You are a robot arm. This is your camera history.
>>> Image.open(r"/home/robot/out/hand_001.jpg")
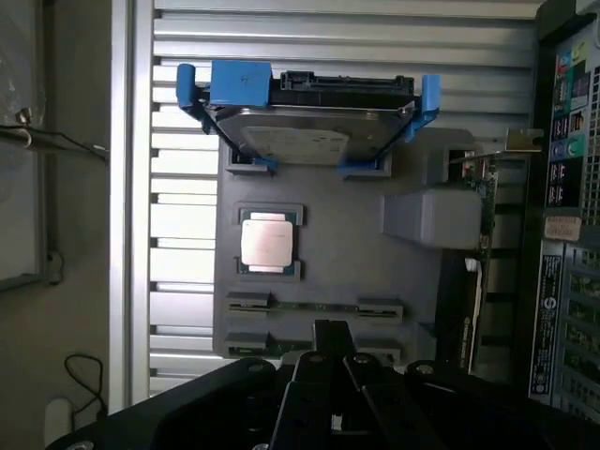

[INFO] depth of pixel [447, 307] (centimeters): 27
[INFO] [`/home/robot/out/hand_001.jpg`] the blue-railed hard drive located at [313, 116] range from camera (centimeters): 17
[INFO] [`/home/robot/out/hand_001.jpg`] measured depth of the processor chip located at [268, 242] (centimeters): 30
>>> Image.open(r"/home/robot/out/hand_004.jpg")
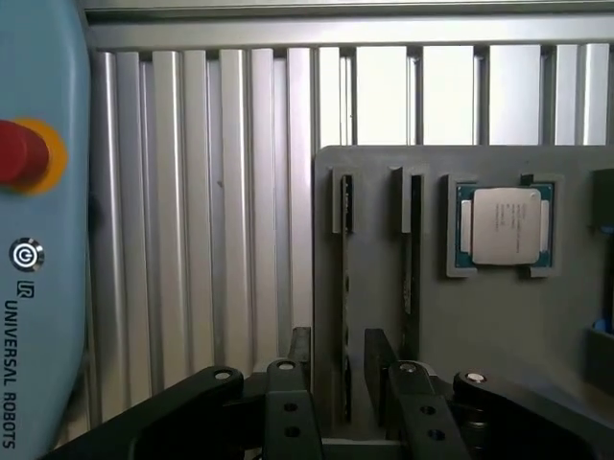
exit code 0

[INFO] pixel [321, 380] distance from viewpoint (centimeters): 23
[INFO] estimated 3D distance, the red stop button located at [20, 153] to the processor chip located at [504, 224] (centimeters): 24
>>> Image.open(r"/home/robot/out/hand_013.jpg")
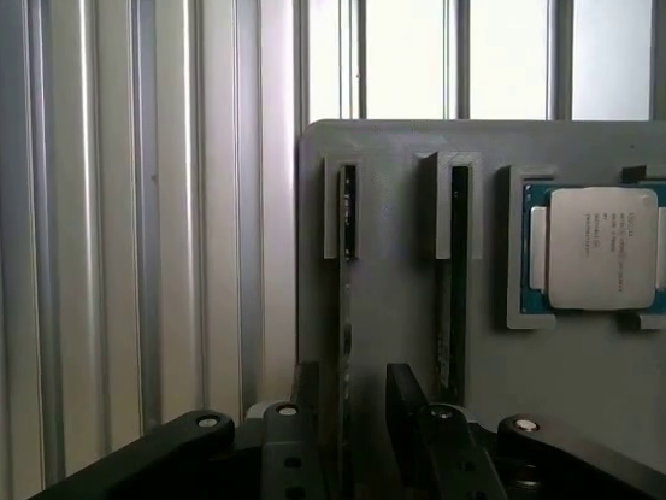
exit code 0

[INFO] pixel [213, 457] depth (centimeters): 10
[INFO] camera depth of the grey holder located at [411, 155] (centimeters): 18
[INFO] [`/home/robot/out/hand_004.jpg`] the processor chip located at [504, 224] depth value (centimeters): 20
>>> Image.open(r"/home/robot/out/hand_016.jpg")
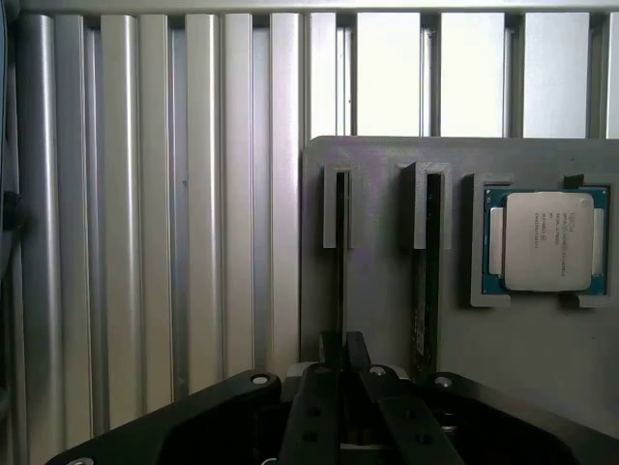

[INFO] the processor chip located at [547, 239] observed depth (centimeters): 16
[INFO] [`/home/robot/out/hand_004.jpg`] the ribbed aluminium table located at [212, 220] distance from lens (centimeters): 23
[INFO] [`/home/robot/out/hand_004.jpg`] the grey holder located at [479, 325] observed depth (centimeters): 22
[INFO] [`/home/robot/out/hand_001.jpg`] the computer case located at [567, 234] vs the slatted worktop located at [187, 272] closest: computer case
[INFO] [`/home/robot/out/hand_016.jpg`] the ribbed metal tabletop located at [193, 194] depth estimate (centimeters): 18
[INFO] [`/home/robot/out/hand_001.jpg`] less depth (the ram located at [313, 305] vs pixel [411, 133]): pixel [411, 133]
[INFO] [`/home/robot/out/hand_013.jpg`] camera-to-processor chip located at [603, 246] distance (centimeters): 16
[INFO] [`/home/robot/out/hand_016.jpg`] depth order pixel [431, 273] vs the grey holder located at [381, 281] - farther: grey holder located at [381, 281]
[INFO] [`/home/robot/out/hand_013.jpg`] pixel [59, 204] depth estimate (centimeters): 18
